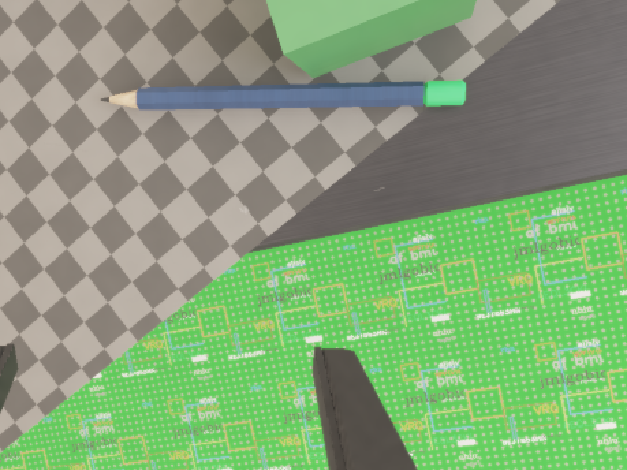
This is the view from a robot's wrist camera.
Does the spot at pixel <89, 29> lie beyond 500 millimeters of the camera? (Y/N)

N.

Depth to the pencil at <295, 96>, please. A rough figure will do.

249 millimeters.

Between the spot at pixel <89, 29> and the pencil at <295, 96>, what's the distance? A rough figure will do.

86 millimeters.

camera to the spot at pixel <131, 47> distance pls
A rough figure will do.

264 millimeters.

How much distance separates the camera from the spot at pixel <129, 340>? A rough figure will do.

275 millimeters.

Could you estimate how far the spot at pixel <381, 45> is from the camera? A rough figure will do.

240 millimeters.

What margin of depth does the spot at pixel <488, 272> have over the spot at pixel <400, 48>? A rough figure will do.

781 millimeters.

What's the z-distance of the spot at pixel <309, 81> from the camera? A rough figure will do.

256 millimeters.

